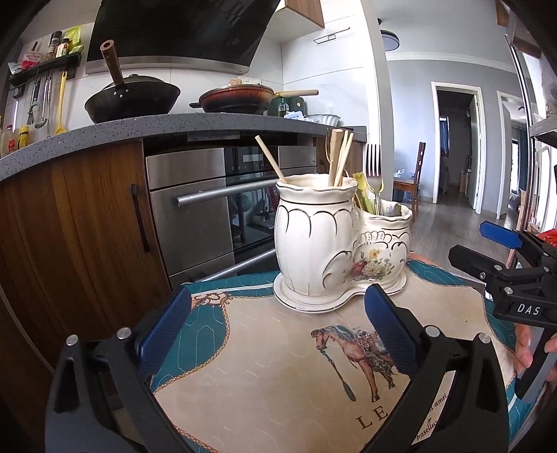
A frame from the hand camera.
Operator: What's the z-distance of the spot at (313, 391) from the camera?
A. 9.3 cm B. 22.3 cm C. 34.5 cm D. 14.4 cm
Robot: D. 14.4 cm
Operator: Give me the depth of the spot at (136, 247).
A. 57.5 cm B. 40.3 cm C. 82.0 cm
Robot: B. 40.3 cm
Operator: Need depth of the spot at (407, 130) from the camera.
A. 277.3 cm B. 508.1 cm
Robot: A. 277.3 cm
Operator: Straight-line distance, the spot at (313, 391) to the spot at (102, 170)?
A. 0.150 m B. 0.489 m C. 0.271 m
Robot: B. 0.489 m
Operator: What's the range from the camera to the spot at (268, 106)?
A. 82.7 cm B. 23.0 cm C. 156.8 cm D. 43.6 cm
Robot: A. 82.7 cm
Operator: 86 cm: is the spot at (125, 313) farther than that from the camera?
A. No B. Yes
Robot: A. No
